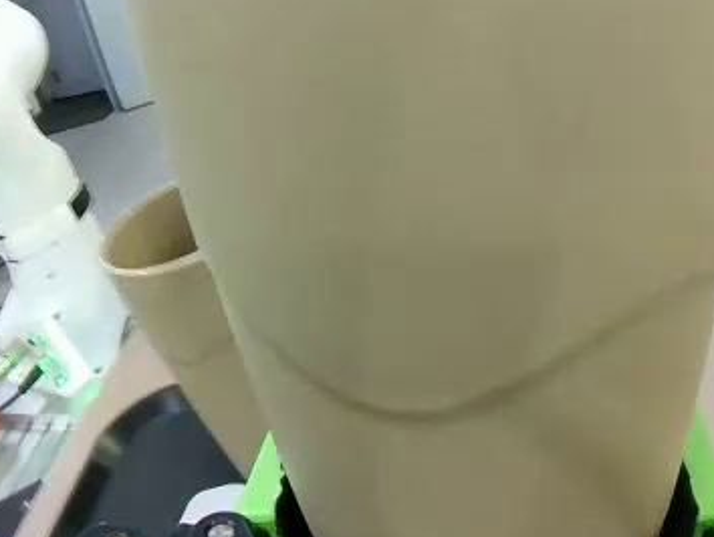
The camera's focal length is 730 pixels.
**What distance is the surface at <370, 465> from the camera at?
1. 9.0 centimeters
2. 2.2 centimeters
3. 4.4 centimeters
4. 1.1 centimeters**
1

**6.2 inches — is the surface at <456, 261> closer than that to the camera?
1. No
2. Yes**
2

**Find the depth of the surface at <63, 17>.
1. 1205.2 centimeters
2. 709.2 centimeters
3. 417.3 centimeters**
3

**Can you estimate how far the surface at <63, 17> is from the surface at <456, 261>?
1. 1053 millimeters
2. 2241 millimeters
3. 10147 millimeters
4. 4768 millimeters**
4

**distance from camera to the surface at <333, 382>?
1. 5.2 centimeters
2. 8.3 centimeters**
2

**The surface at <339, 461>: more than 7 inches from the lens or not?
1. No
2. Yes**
1

